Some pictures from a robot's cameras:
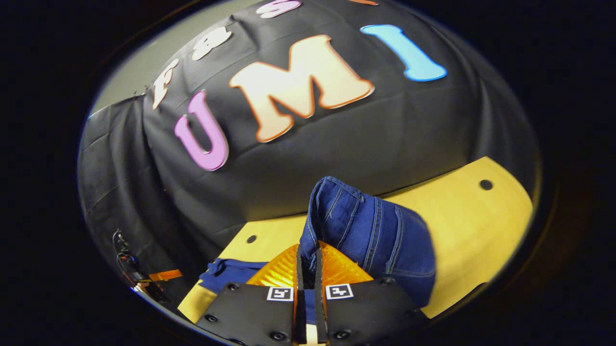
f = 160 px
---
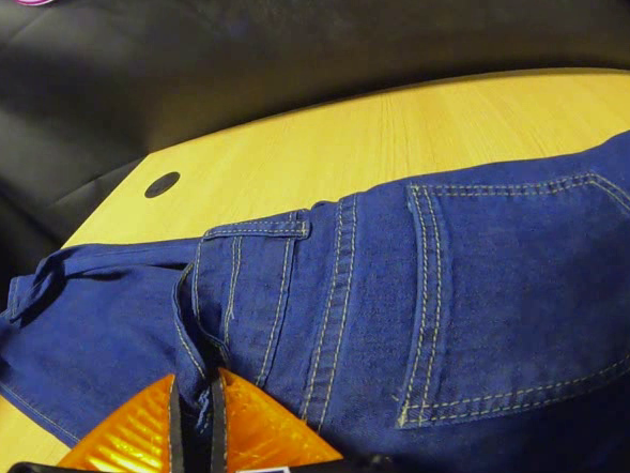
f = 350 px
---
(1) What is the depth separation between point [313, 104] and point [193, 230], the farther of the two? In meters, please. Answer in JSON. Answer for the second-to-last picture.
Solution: {"result_m": 0.303}
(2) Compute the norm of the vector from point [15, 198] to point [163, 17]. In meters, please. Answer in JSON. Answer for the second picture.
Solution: {"result_m": 0.583}
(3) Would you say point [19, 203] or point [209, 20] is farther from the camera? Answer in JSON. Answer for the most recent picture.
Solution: {"result": "point [19, 203]"}
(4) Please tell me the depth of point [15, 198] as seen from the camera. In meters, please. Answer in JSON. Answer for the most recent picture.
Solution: {"result_m": 0.547}
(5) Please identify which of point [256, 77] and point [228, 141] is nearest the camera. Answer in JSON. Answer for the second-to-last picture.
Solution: {"result": "point [256, 77]"}
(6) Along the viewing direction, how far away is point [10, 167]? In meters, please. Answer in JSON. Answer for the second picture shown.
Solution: {"result_m": 0.493}
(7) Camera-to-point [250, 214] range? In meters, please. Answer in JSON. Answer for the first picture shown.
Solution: {"result_m": 0.661}
